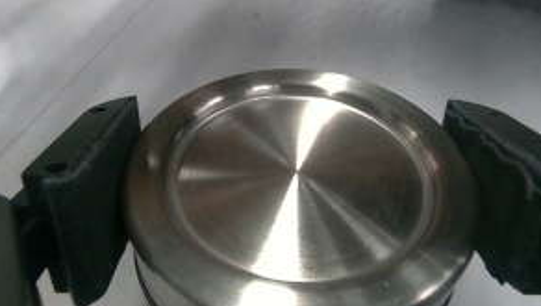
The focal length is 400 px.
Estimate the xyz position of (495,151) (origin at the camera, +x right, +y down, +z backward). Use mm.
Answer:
(47, 0, -85)

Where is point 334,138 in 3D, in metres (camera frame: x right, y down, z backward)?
(0.015, -0.004, -0.098)

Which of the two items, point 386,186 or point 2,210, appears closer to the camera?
point 2,210

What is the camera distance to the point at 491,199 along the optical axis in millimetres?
86

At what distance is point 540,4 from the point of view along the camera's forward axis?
214 mm

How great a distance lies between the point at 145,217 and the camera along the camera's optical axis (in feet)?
0.26

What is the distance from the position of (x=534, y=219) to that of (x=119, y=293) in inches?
4.11

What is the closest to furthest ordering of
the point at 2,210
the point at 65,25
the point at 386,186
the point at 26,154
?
the point at 2,210, the point at 386,186, the point at 26,154, the point at 65,25

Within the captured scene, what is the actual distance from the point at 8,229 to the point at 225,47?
0.420 ft

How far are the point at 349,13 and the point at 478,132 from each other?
123 mm

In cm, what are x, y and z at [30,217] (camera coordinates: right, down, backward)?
(-4.4, 1.2, -7.2)

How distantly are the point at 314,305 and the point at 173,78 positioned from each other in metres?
0.12

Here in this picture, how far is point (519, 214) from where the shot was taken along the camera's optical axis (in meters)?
0.08

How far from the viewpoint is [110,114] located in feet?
0.31

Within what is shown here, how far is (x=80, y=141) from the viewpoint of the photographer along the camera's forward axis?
3.24 inches

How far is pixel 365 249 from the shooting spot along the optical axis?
3.04 inches

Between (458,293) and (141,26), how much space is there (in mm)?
162

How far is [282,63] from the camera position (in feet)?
0.56

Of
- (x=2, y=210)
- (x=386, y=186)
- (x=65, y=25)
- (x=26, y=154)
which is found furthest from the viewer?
(x=65, y=25)

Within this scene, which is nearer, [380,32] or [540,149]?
[540,149]

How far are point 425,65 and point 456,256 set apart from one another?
125mm

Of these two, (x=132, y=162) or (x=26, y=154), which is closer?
(x=132, y=162)

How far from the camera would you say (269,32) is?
183 mm
